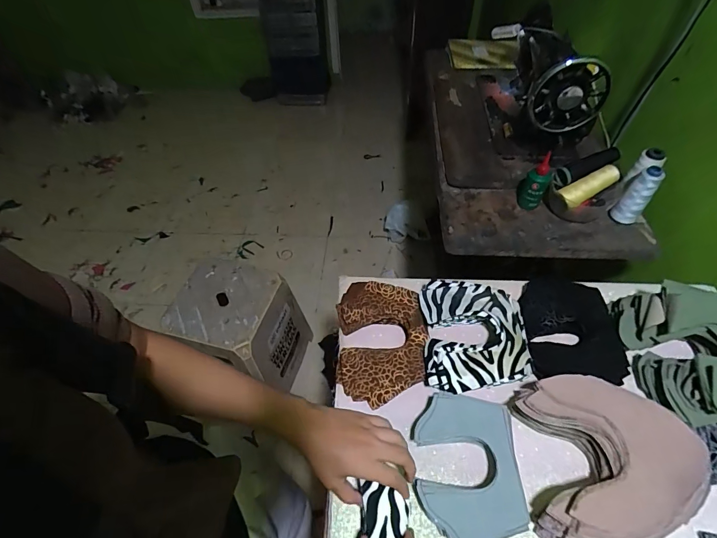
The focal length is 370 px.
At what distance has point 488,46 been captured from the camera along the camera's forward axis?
3.594ft

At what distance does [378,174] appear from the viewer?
1914 millimetres

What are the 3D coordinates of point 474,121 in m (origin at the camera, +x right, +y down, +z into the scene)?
(0.275, -0.351, 0.880)

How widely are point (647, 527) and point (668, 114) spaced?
70.4 centimetres

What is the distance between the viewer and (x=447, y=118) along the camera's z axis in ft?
2.934

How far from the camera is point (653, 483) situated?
397 mm

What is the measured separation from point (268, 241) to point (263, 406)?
4.333 feet

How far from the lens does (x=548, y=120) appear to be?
715mm

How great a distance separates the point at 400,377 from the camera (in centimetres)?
51.3

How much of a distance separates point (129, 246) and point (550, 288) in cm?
174.4

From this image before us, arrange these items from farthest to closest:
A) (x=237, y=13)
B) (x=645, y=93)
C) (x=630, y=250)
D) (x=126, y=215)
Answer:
1. (x=237, y=13)
2. (x=126, y=215)
3. (x=645, y=93)
4. (x=630, y=250)

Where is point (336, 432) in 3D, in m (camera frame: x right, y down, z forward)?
(-0.023, 0.173, 0.390)

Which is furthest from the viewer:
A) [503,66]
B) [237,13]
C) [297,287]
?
[237,13]

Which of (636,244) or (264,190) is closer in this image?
(636,244)

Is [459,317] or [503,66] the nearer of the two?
[459,317]

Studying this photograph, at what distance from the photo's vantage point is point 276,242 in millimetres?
1640

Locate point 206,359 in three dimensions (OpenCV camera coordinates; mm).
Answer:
(-159, 94, 387)

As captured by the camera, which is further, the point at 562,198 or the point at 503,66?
the point at 503,66

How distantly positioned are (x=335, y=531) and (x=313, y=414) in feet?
0.507

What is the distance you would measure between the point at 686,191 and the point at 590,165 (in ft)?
0.561

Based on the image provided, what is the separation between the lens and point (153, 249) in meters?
1.670

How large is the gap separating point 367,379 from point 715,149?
0.672 metres

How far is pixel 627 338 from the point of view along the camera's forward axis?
53.4cm
